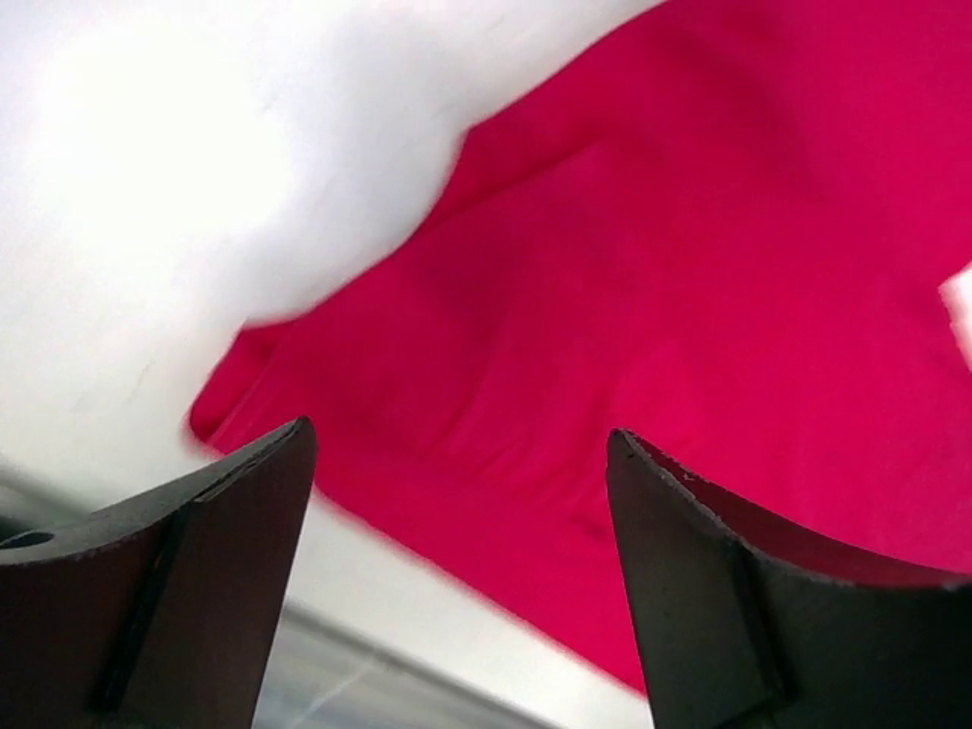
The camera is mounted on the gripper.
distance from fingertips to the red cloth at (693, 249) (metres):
0.20
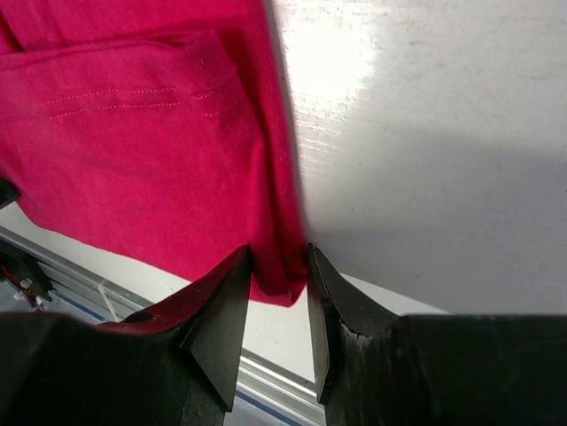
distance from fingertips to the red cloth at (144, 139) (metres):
0.07
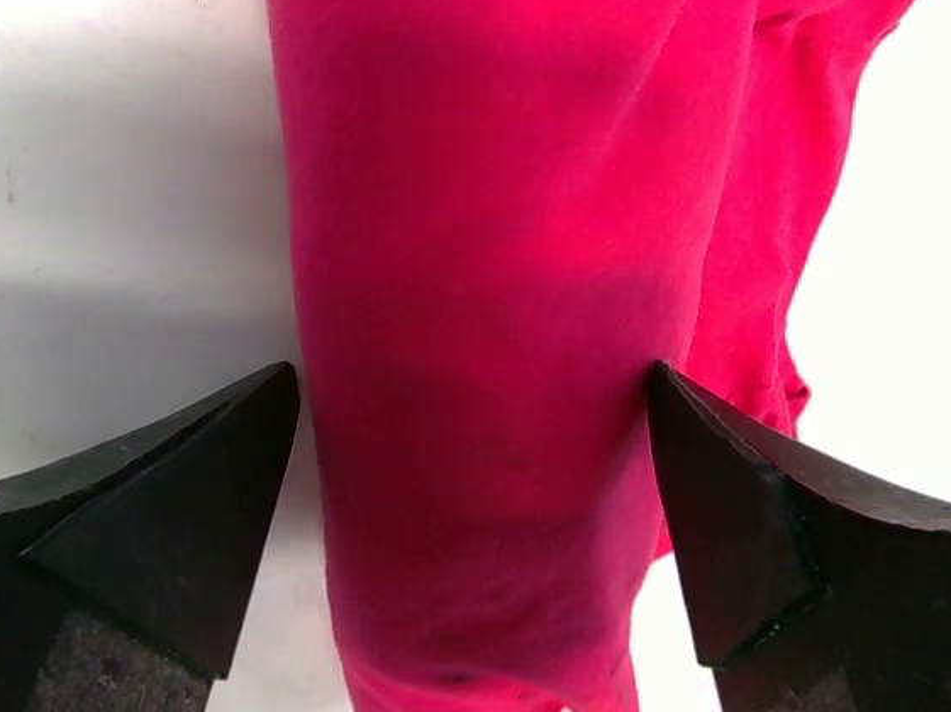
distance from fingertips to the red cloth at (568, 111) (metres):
0.07
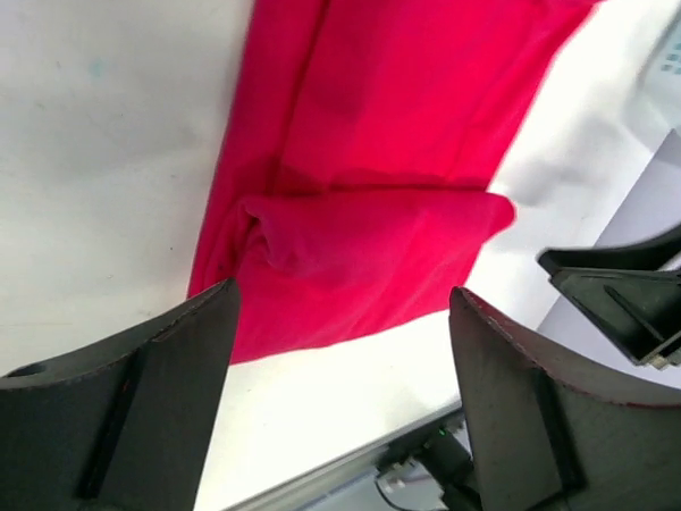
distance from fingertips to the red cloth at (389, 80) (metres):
0.13
